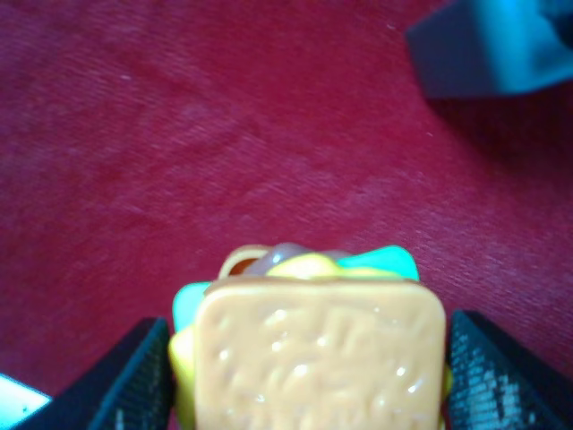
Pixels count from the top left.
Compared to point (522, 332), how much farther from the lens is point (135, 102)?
About 0.138 m.
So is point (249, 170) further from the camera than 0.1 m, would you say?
Yes.
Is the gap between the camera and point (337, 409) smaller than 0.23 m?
Yes.
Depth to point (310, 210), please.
About 0.259 m.
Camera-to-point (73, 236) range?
About 0.261 m.
